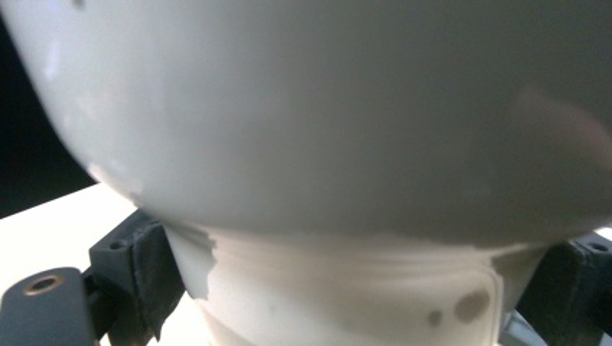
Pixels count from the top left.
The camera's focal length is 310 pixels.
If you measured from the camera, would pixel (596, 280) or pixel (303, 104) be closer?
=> Pixel (303, 104)
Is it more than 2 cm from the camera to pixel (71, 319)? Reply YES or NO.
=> YES
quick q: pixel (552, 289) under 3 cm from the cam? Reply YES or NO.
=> NO
